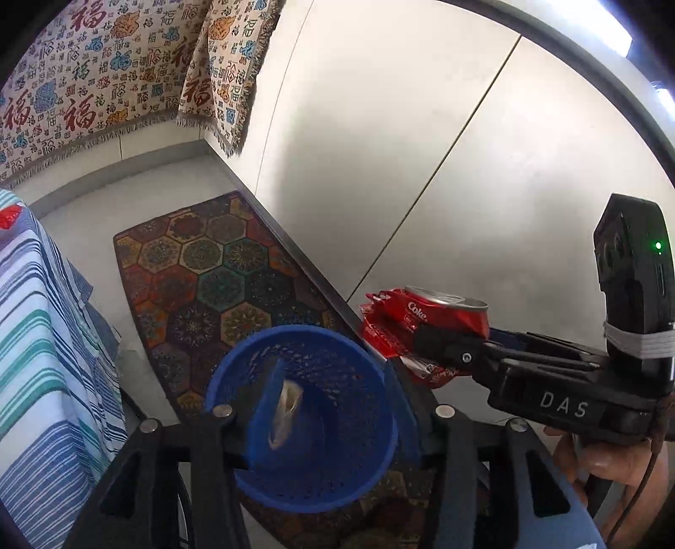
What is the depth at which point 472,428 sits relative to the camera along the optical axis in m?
0.06

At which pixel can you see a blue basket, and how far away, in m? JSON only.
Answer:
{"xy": [304, 422], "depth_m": 0.476}

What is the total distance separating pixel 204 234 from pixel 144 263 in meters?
0.20

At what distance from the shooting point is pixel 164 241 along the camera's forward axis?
0.61m

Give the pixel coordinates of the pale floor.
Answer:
(83,210)

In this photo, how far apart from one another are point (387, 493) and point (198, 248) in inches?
30.77

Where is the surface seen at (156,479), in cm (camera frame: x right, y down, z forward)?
(-4.8, 5.1, 4.4)

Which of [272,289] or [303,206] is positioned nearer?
[303,206]

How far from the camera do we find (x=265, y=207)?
671mm

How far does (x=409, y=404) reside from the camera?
82 mm

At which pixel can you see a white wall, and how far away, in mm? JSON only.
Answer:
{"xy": [379, 148], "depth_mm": 362}

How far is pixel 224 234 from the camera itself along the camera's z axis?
704 millimetres

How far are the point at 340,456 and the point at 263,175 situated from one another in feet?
2.19

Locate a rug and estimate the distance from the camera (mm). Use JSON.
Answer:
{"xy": [210, 275], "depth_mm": 614}

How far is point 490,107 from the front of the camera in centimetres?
21.6

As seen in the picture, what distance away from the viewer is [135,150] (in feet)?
2.04

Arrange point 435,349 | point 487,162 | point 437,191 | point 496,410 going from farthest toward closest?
point 496,410
point 437,191
point 487,162
point 435,349

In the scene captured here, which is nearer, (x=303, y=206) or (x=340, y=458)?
(x=340, y=458)

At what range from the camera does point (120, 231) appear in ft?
1.89

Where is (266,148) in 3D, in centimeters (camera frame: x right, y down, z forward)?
(-16.5, -35.8, 56.6)

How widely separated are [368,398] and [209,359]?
1.137ft

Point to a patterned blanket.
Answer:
[83,89]

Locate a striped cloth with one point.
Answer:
(47, 338)
